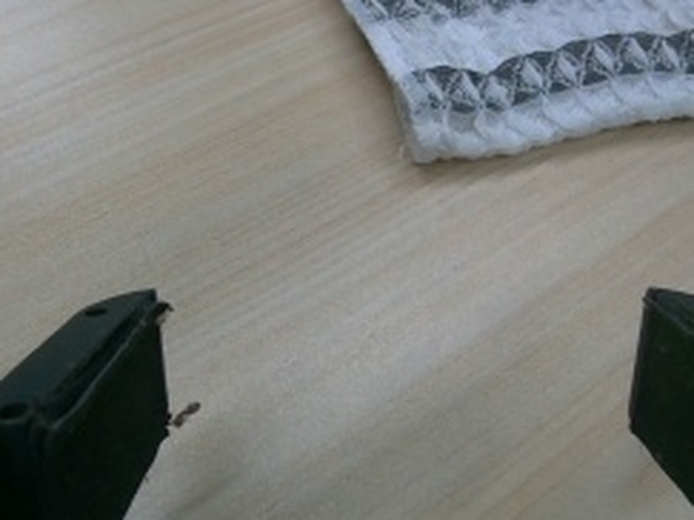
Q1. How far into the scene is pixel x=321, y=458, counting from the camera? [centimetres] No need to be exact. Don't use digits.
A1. Twelve centimetres.

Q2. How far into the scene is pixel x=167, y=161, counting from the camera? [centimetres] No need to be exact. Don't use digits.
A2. Fifteen centimetres.

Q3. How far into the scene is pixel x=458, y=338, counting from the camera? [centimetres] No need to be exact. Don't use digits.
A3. Thirteen centimetres.

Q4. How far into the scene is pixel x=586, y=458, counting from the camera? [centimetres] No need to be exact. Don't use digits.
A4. Twelve centimetres.

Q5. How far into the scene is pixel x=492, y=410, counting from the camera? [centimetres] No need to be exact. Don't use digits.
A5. Twelve centimetres.

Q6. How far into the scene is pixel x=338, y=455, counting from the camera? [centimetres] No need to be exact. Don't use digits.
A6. Twelve centimetres.

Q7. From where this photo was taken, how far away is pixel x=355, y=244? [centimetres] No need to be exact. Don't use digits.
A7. Fourteen centimetres.

